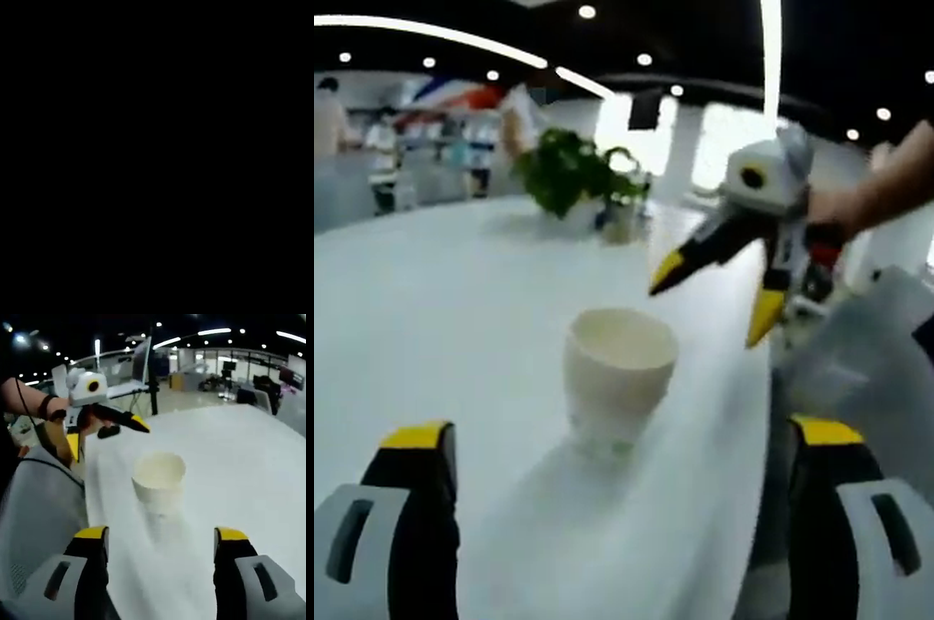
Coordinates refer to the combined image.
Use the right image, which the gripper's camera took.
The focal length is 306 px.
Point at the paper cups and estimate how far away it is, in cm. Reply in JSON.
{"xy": [618, 373], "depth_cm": 16.4}
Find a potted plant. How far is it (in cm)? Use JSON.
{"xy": [582, 173], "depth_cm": 73.8}
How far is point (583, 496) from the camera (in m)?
0.192
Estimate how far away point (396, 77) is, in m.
2.971
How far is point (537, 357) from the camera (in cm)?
33.8
